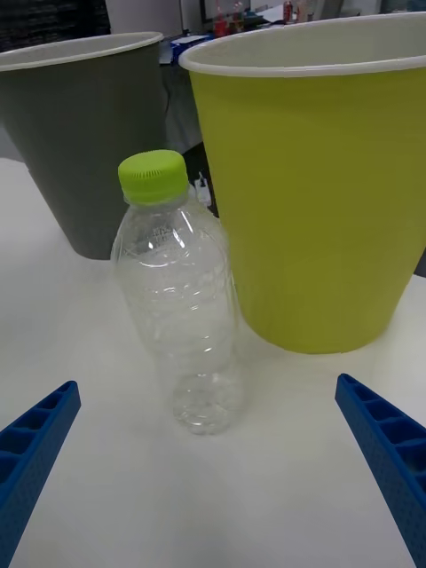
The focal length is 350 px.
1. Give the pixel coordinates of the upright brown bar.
not in this picture
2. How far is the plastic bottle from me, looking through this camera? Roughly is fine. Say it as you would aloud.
eighteen centimetres
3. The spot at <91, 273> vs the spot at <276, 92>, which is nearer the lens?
the spot at <276, 92>
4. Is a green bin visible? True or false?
true
